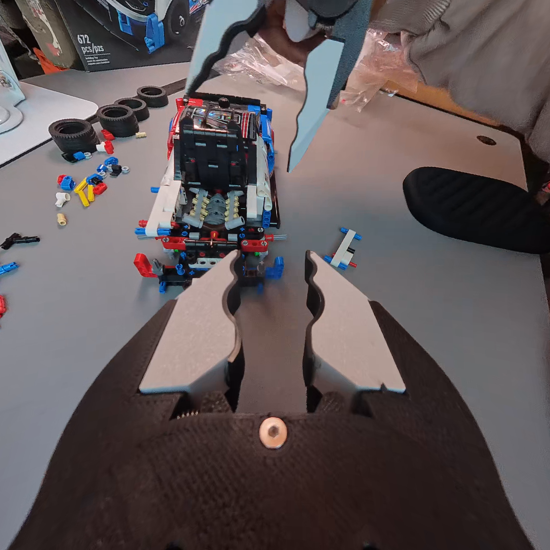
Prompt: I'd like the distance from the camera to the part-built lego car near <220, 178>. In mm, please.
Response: 196 mm.

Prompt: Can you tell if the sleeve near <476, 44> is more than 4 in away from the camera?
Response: Yes.

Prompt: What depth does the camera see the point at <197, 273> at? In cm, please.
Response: 19.2 cm.

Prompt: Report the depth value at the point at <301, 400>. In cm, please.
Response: 16.1 cm.

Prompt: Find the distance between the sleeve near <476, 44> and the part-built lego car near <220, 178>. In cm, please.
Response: 26.0 cm.

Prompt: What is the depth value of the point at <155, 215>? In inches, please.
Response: 6.9 in.

